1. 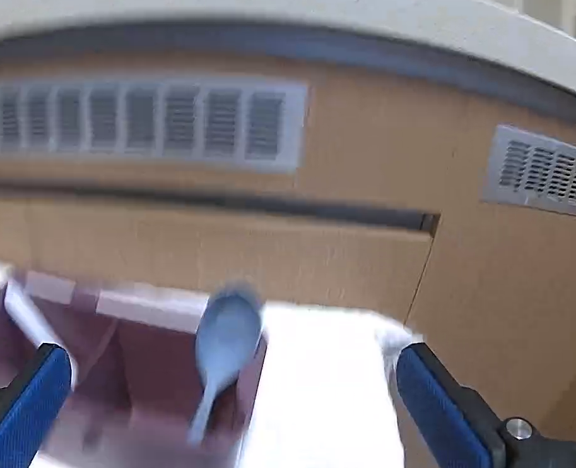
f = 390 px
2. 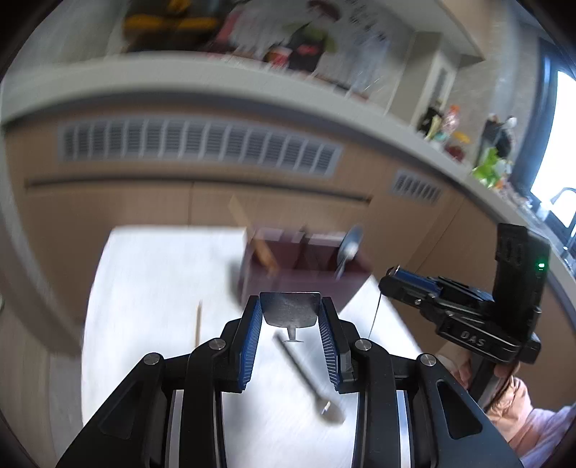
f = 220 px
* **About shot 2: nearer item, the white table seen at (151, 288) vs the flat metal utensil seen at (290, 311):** The flat metal utensil
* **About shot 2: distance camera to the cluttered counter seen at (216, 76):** 25.2 centimeters
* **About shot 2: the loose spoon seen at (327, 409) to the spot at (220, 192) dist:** 42.1 centimeters
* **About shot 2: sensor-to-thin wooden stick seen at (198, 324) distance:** 28.5 centimeters
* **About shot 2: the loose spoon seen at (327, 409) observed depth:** 23.6 centimeters
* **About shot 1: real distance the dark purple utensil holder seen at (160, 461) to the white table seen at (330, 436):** 15.1 centimeters
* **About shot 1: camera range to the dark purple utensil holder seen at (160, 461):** 17.0 centimeters
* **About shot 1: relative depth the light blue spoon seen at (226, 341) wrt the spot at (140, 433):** 5.2 centimeters
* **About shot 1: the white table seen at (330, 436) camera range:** 27.6 centimeters
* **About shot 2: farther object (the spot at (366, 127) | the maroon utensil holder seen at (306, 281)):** The spot at (366, 127)
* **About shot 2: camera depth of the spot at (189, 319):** 28.5 centimeters
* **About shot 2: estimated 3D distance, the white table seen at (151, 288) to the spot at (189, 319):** 8.5 centimeters
